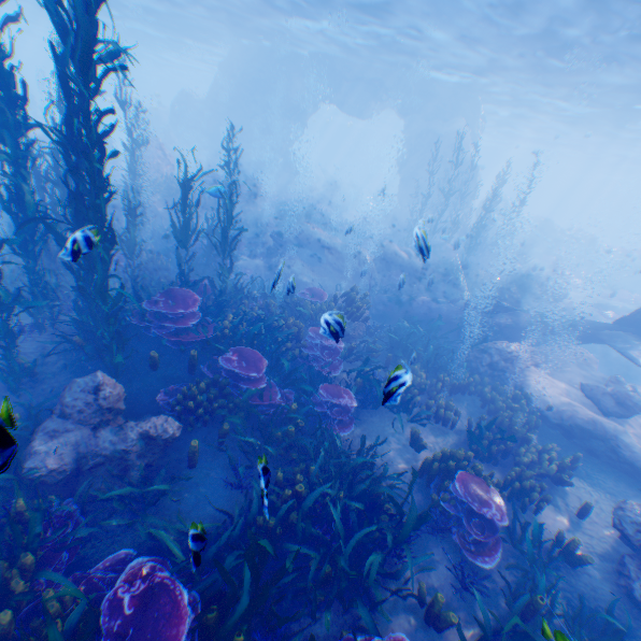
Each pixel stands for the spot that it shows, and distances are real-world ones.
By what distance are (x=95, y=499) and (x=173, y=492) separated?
1.15 meters

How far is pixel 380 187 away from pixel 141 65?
45.5 m

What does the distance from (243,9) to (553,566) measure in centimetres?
3008

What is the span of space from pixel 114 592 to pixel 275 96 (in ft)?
118

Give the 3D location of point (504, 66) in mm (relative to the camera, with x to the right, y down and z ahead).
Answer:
(11502, -15791, 21202)

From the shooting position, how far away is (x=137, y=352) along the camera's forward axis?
317 inches

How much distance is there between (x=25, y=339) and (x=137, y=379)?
2996mm

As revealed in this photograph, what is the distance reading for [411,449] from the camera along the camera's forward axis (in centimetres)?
809

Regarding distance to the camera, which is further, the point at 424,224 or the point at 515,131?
the point at 515,131

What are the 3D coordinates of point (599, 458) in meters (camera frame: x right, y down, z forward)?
(7.50, 3.72, 9.01)

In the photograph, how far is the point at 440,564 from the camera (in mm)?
5785

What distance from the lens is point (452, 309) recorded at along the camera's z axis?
13.6m

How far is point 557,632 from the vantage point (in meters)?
2.51

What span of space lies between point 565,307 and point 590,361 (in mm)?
9476

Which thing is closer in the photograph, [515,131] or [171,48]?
[171,48]

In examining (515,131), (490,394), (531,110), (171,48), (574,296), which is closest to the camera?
(490,394)

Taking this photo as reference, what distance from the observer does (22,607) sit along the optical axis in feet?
13.9

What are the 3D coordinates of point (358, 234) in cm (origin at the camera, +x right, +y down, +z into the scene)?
(333, -731, 2951)

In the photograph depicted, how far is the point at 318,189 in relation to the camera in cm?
4790

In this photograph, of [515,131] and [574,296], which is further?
[515,131]

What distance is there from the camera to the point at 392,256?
61.9 ft

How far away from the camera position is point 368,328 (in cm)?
1243

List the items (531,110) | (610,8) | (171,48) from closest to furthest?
1. (610,8)
2. (531,110)
3. (171,48)
